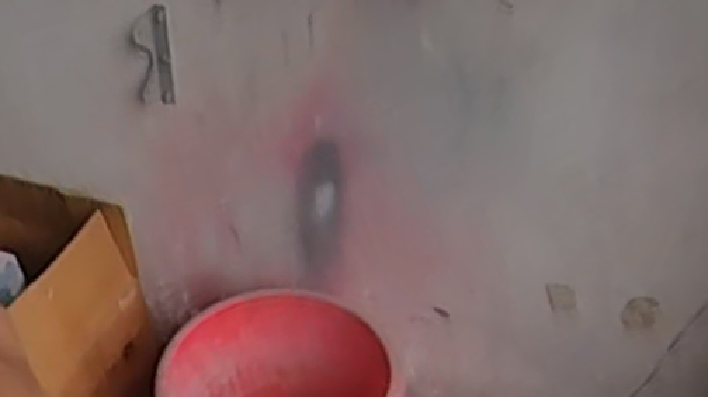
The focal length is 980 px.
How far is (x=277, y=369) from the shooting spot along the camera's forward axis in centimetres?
169.9

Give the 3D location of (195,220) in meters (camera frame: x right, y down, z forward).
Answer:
(-0.275, 0.039, 1.693)

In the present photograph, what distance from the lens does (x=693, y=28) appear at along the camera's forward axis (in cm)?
125.9

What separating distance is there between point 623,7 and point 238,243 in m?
0.753

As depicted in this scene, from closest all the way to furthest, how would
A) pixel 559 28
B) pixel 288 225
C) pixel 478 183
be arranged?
pixel 559 28
pixel 478 183
pixel 288 225

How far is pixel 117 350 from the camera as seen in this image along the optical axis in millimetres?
1692

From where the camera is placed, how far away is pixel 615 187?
4.815 ft

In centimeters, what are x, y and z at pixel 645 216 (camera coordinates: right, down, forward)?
(42.0, 2.8, 146.0)

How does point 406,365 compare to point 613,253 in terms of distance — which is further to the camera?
point 406,365

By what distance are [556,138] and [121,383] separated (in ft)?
2.819

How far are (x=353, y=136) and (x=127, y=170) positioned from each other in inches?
16.64

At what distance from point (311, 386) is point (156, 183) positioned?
456 mm

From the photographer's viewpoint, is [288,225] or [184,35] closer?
[184,35]

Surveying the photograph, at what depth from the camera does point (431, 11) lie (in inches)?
52.58

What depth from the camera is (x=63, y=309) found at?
5.136 feet

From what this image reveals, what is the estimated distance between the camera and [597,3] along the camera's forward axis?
1.283m

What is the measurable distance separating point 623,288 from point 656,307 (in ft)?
0.216

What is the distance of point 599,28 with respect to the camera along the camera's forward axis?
1292 mm

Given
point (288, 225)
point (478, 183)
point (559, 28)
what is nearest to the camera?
point (559, 28)

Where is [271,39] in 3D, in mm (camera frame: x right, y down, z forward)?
(-122, -232, 1454)

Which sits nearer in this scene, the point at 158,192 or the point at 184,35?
the point at 184,35

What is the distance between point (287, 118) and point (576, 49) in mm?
449

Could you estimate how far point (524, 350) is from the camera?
1641mm
